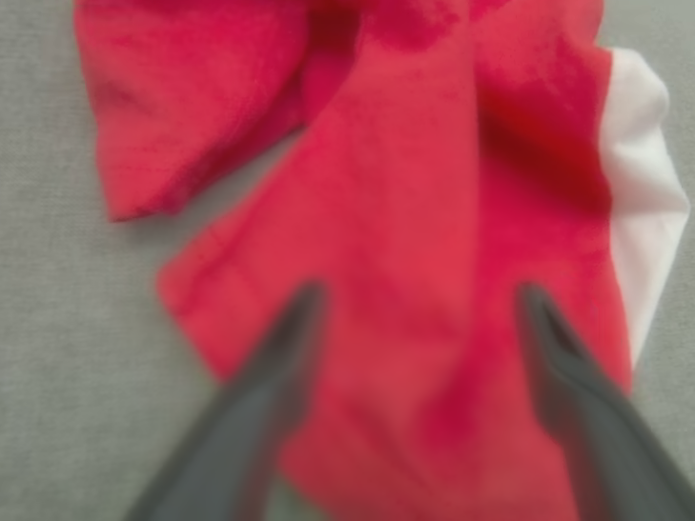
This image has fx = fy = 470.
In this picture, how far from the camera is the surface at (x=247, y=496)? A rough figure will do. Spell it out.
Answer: Seven centimetres.
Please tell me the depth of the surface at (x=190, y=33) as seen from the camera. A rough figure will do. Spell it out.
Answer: Fourteen centimetres.
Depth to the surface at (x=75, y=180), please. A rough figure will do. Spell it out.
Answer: Fourteen centimetres.
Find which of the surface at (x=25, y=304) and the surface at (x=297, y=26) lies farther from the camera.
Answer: The surface at (x=297, y=26).
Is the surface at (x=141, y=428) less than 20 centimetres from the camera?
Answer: Yes.
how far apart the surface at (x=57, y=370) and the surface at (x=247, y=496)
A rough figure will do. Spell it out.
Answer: Seven centimetres.
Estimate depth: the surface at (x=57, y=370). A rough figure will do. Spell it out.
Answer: Twelve centimetres.
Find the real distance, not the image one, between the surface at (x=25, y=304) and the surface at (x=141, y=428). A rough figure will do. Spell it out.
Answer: Four centimetres.
